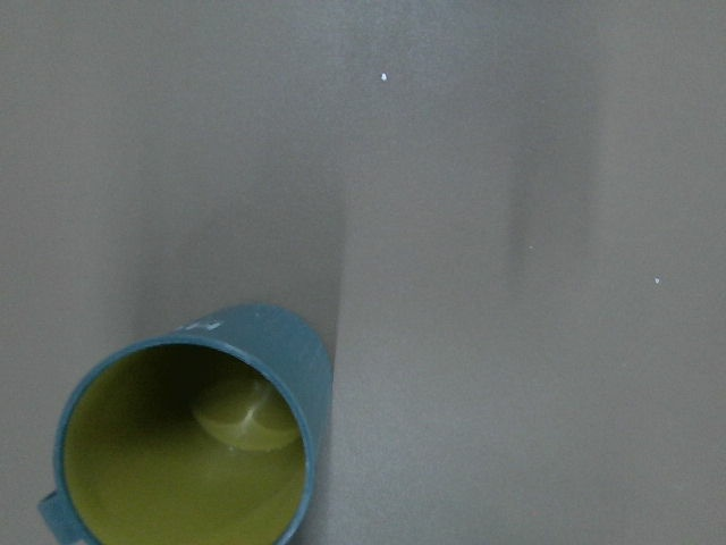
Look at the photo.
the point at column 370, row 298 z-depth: 25.8 cm
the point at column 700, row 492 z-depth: 26.0 cm
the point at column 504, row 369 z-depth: 25.9 cm
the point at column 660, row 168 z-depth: 24.9 cm
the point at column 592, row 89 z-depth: 24.7 cm
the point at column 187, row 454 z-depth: 23.8 cm
